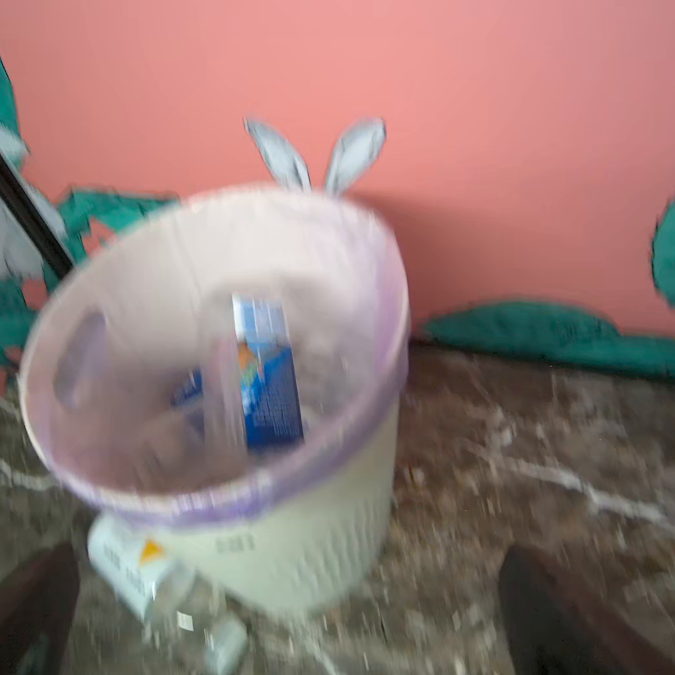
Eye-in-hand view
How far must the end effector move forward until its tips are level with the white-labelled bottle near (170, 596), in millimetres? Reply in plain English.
Measured along the approach axis, the fingertips are short of the white-labelled bottle near (170, 596) by 194 mm.
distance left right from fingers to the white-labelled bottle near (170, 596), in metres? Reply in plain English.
The side offset from the fingertips to the white-labelled bottle near (170, 596) works out to 0.103 m to the left.
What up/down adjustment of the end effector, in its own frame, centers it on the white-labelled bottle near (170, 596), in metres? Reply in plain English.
The up/down move of the end effector in its own frame that lines it up with the white-labelled bottle near (170, 596) is 0.310 m down.
